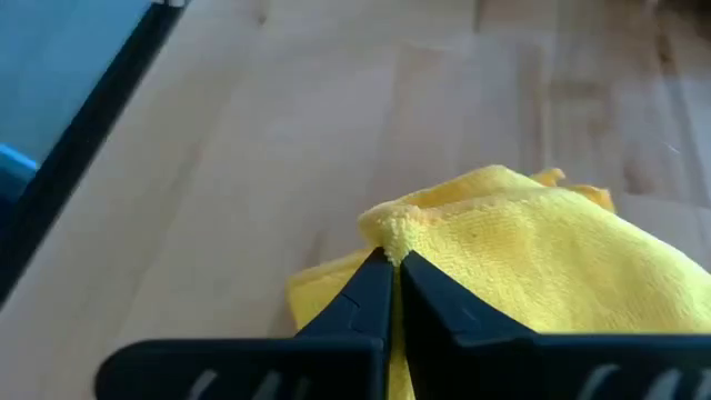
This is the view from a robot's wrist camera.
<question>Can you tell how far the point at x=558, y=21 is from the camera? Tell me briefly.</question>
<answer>The point at x=558, y=21 lies at roughly 24.2 cm from the camera.</answer>
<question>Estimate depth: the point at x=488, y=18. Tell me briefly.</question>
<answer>Measured from the camera, the point at x=488, y=18 is 24.0 cm away.</answer>
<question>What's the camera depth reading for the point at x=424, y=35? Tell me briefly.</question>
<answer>The depth of the point at x=424, y=35 is 23.0 cm.</answer>
